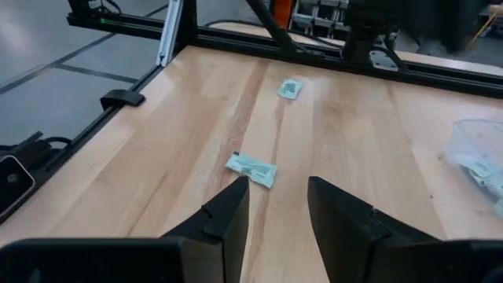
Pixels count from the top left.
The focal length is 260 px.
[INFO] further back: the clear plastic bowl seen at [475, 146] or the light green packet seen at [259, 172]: The clear plastic bowl
